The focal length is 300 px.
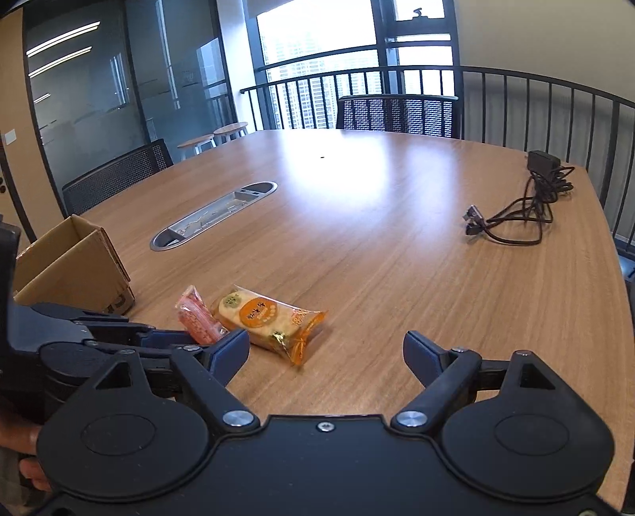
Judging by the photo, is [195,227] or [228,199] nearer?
[195,227]

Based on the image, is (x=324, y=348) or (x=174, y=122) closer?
(x=324, y=348)

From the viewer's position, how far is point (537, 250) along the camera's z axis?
27.9 cm

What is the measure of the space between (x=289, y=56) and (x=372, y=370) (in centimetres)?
252.8

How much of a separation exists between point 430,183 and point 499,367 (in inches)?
16.63

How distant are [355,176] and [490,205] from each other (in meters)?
0.246

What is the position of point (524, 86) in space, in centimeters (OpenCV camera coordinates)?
(94.5, -83.9, 98.9)

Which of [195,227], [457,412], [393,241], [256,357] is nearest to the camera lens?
[457,412]

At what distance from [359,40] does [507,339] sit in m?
2.049

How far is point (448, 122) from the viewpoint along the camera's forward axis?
0.810 m

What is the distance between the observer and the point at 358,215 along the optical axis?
15.42 inches

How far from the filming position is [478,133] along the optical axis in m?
1.300

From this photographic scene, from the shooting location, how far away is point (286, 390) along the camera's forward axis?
0.634 ft

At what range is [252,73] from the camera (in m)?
2.209

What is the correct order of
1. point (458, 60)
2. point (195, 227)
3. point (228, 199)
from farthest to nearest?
point (458, 60)
point (228, 199)
point (195, 227)

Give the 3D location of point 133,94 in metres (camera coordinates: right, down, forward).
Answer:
(-1.417, -1.240, 1.578)

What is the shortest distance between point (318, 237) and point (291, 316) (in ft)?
0.505

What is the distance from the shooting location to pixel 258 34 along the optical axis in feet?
6.647

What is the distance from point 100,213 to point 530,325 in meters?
0.933

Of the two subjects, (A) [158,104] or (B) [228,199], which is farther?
(A) [158,104]

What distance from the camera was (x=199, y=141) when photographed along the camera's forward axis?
181.0cm

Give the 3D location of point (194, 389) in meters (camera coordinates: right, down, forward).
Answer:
(-0.034, 0.033, 0.067)

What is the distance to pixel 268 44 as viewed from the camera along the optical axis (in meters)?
2.035
